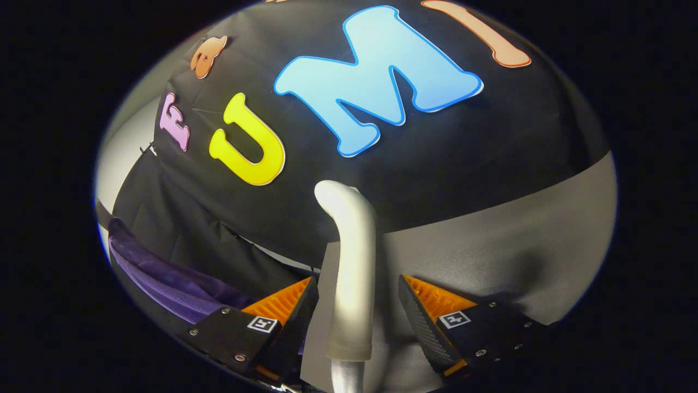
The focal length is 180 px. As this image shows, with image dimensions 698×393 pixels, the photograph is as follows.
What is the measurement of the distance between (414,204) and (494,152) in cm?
27.1

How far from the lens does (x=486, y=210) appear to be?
15.4 cm

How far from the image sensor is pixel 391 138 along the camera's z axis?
35.1cm

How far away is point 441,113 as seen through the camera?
27.7 cm

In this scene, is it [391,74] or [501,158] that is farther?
[501,158]

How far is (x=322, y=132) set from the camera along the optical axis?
376mm

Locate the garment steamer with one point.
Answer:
(351,272)

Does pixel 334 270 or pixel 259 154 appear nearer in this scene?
pixel 334 270

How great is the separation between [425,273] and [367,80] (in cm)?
36.4

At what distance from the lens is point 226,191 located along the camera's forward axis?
636 millimetres

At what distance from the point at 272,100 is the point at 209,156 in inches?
16.89

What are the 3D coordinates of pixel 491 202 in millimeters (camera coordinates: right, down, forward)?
(385, -4, 400)

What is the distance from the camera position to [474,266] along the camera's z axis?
131mm

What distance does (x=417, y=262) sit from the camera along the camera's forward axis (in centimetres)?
17.4

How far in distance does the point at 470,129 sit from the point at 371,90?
0.217 meters

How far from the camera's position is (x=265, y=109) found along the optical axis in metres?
0.347

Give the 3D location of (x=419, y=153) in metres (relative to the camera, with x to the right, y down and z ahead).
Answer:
(0.142, -0.126, 0.360)

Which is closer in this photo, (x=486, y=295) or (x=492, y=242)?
(x=486, y=295)
